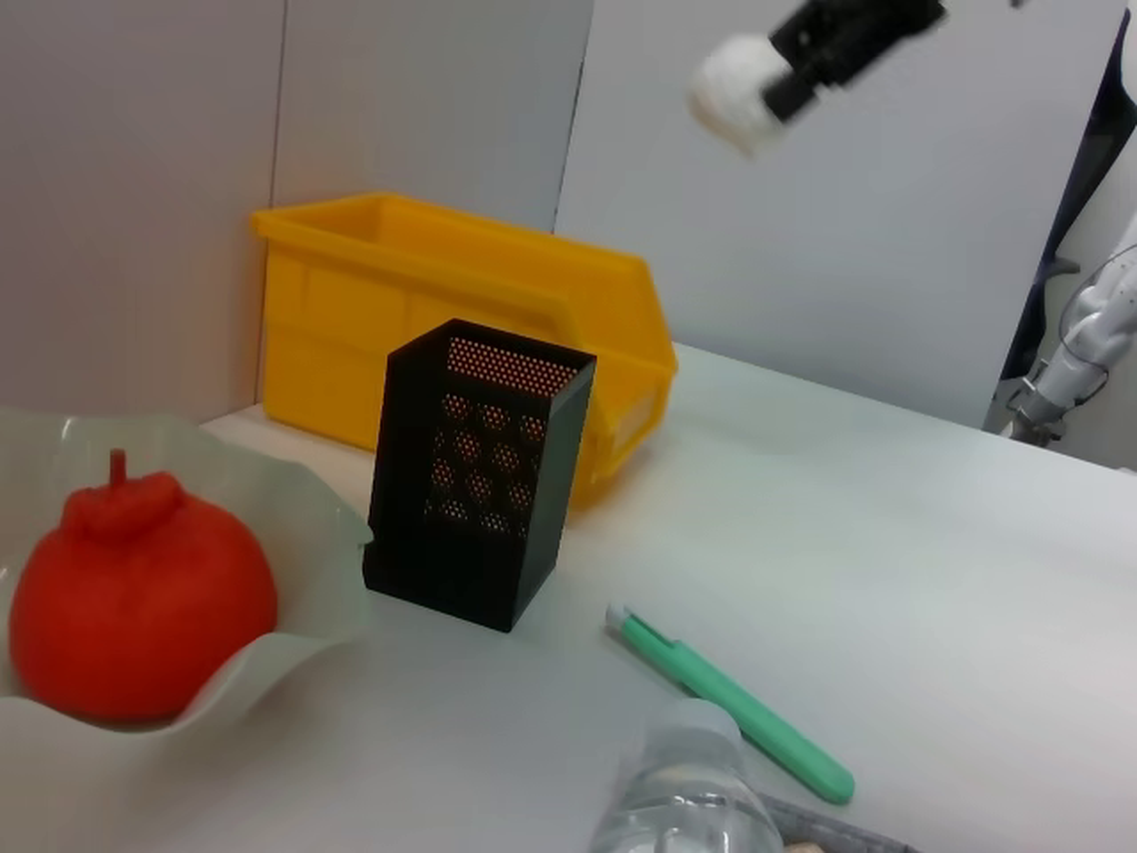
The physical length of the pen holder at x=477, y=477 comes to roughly 130 millimetres.
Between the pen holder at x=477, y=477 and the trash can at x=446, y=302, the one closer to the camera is the pen holder.
